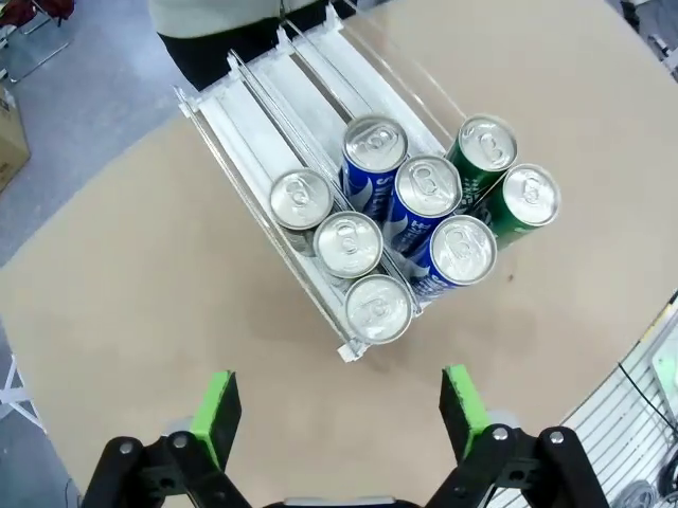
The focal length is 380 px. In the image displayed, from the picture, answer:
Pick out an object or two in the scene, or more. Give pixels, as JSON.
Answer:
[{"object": "clear-railed rack", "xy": [256, 126]}]

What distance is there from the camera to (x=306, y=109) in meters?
0.437

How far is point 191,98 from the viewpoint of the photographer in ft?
1.446

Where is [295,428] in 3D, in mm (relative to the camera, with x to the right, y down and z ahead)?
(-49, 185, 383)

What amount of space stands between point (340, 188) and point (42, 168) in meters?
1.794

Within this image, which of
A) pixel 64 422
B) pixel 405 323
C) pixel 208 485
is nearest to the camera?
pixel 208 485

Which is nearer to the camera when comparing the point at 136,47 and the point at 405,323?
the point at 405,323

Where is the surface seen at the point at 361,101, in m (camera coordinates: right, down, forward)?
(0.026, -0.190, 0.438)

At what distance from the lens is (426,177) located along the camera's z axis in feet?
0.916

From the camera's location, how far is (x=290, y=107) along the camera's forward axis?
438mm

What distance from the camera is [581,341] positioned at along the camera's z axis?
390 millimetres

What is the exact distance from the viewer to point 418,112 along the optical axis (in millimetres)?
436

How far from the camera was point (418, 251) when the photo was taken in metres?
0.338

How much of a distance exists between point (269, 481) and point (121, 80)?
1855 millimetres

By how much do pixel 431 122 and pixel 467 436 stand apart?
0.404 meters

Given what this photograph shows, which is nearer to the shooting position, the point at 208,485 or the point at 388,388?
the point at 208,485

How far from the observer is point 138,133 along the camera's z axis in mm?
1436

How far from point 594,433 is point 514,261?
0.380m
